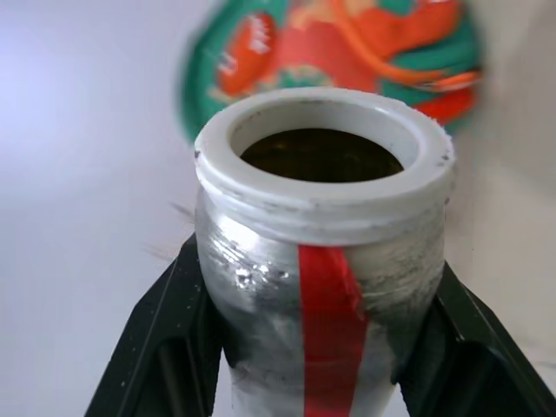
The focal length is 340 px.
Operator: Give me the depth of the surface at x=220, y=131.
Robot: 6.2 cm
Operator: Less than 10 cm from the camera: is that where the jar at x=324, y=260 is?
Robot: yep
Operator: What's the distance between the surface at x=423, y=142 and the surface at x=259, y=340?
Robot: 4.6 cm
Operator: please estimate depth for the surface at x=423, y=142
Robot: 6.0 cm
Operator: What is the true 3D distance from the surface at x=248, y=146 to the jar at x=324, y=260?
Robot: 2.8 cm
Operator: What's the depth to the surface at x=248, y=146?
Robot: 6.7 cm
